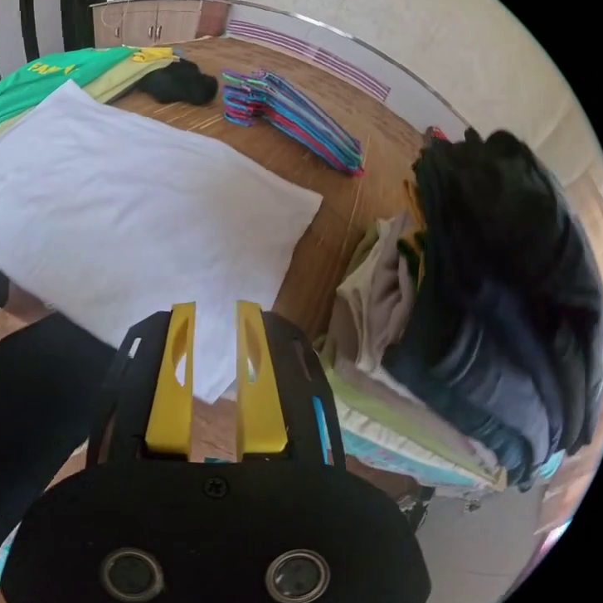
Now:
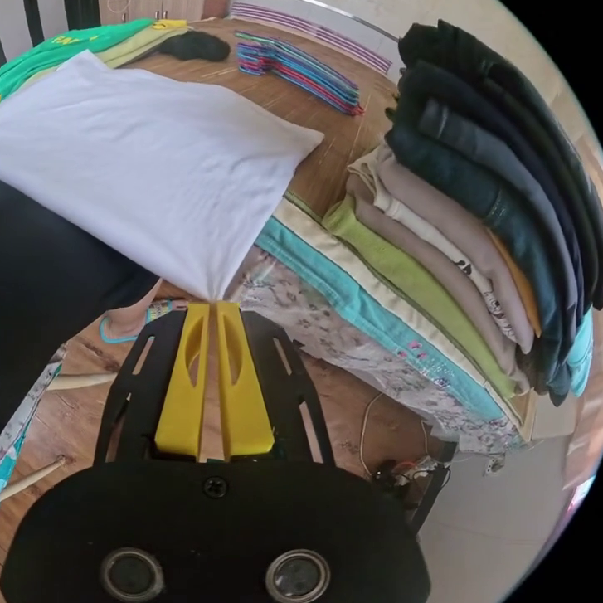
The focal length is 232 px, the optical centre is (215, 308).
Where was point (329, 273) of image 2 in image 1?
hidden
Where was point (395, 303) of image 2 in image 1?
[365, 428]
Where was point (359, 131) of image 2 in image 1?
[357, 199]
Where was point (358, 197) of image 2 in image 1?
[339, 353]
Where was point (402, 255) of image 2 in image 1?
[377, 405]
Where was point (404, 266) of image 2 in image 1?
[377, 410]
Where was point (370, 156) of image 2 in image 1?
[366, 272]
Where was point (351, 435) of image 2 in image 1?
hidden
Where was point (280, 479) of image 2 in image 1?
on the gripper
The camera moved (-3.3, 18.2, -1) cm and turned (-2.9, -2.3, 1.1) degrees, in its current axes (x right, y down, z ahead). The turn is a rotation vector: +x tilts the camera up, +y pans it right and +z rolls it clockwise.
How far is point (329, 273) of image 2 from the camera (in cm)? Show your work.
In image 1: hidden, so can't triangulate
Depth by eye ~ 31.4 cm
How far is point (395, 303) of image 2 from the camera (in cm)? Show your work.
In image 1: (365, 428)
Lens distortion: too large to triangulate
Depth by eye ~ 31.4 cm
